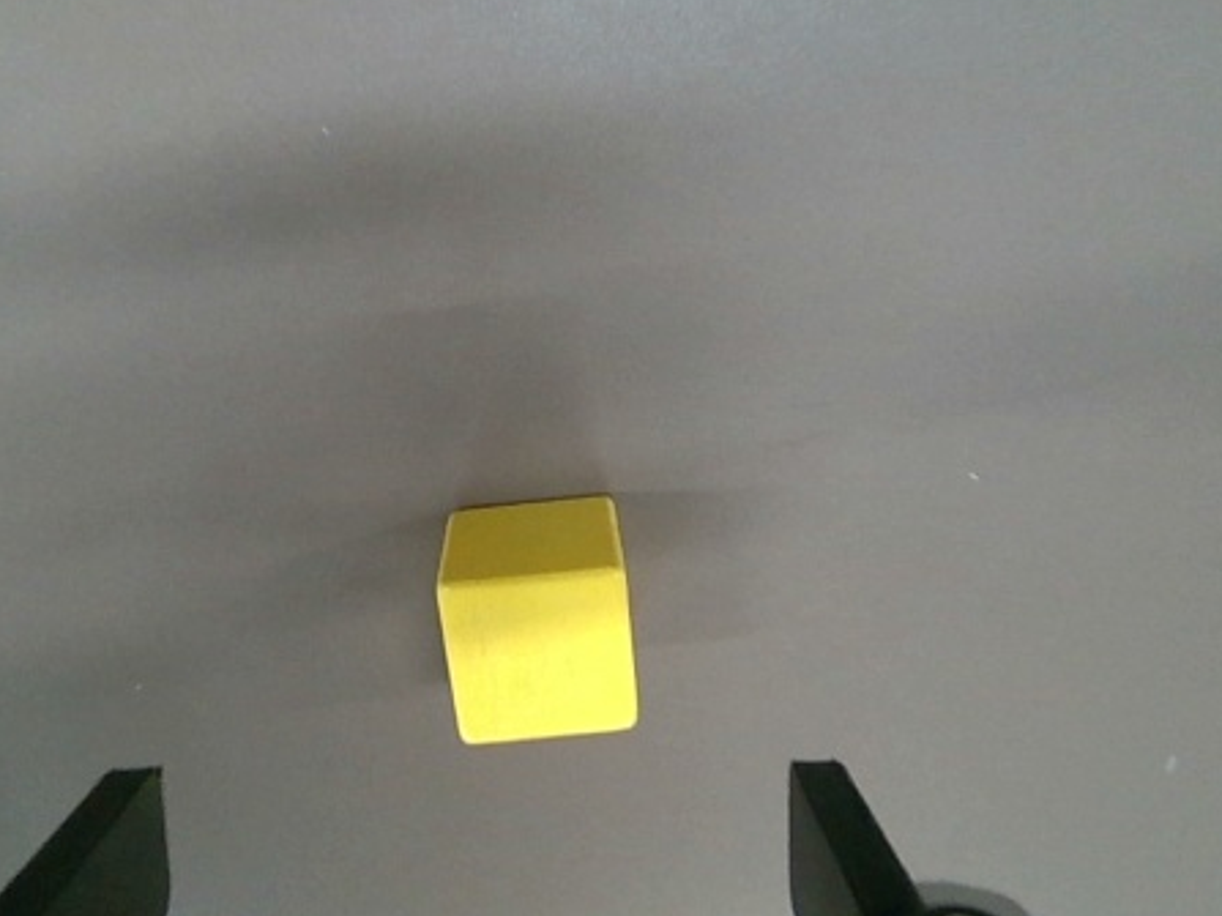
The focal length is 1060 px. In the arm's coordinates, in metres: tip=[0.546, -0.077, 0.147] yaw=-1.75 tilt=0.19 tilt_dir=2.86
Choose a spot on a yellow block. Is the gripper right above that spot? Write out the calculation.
Yellow block: at (531, 572)
Where the gripper would land: (514, 444)
Offset right in the picture ~ 0.005 m
Offset up in the picture ~ -0.020 m
Picture right, in the arm's axes = (cos(yaw), sin(yaw)) = (cos(-1.75), sin(-1.75)) = (-0.178, -0.984)
Picture up, in the arm's axes = (-sin(yaw), cos(yaw)) = (0.984, -0.178)
Move = offset right * picture right + offset up * picture up = 0.005 * (-0.178, -0.984) + (-0.020) * (0.984, -0.178) = (-0.021, -0.001) m
Target = tip + move = (0.546, -0.077) + (-0.021, -0.001) = (0.525, -0.078) m
Length of the move = sqrt((-0.021)**2 + (-0.001)**2) = 0.021 m
Lined up (within 0.02 m)? 0.021 >= 0.02, so no
